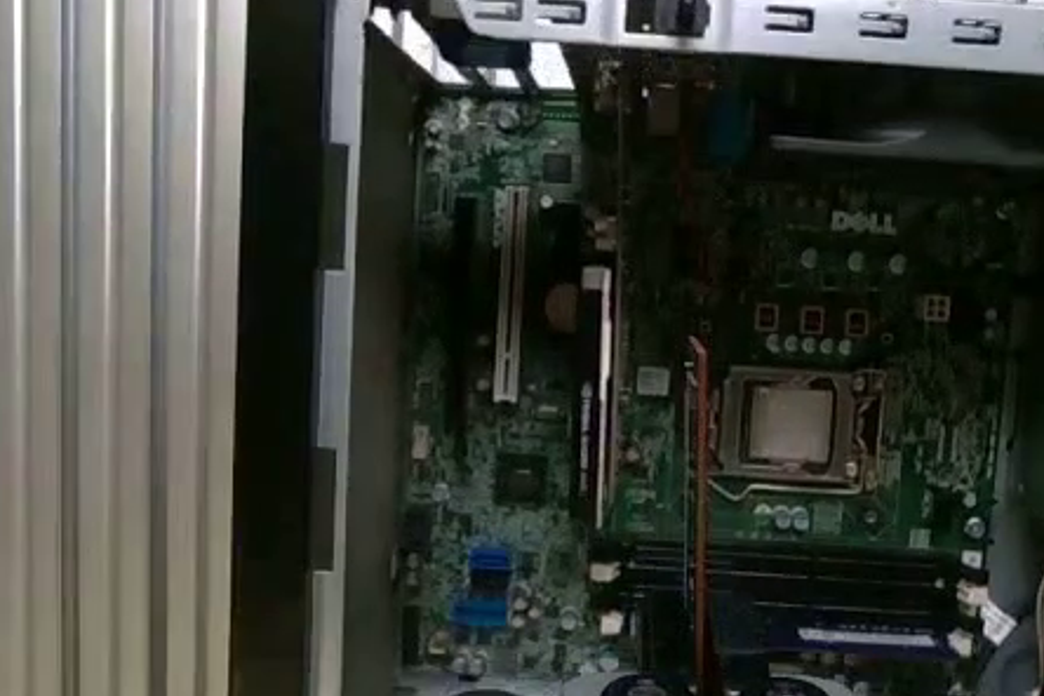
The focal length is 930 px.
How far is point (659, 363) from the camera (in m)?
0.385
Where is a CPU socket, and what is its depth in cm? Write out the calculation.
Position in the image: (788, 417)
Edges: (786, 370), (786, 480)
Apparent span = 480 − 370 = 110 px
True span ≈ 4.6 cm
Distance = focal length × true span / apparent span = 930 × 4.6 / 110 = 38.9 cm
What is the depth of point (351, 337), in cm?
23.4
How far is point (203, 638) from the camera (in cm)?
41.1
